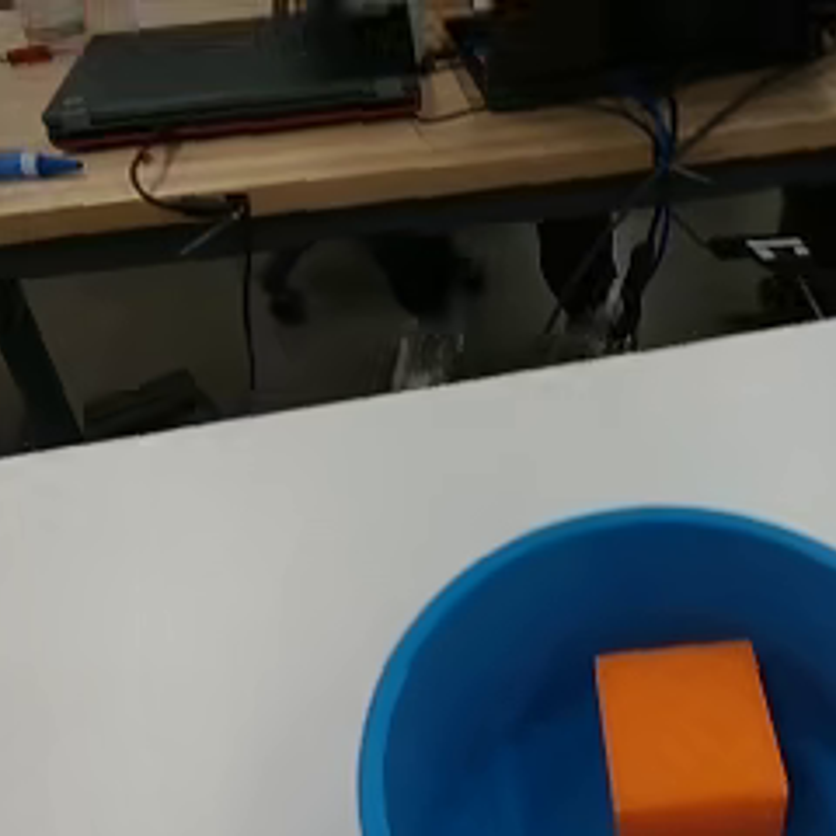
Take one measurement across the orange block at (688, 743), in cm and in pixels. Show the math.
Real size ~ 5.1 cm
Opposite edges: (606, 751), (776, 735)
Size in the image = sqrt((776 - 606)**2 + (751 - 735)**2) = 171 px
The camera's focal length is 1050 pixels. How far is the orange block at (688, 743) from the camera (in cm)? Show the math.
Depth = focal length * real size / size in the image = 1050 * 5.1 / 171 = 31.3 cm
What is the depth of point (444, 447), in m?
0.506
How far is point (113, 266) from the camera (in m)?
1.003
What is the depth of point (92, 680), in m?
0.417
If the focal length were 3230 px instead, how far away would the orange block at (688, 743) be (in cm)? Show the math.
Depth = focal length * real size / size in the image = 3230 * 5.1 / 171 = 96.3 cm
